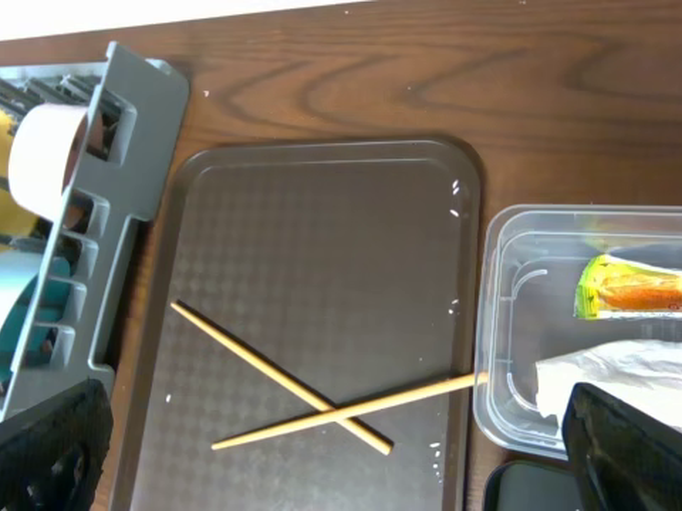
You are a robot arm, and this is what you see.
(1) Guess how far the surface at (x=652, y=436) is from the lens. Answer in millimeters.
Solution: Maybe 72 millimetres.
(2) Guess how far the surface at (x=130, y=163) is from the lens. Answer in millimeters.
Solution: Maybe 431 millimetres.
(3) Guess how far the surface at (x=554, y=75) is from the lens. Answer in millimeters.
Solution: Maybe 372 millimetres.
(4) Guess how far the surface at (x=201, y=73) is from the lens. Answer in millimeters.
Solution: Maybe 494 millimetres.
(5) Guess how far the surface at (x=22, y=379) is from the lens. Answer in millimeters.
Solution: Maybe 356 millimetres.
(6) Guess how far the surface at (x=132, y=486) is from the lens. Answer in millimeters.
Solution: Maybe 406 millimetres.
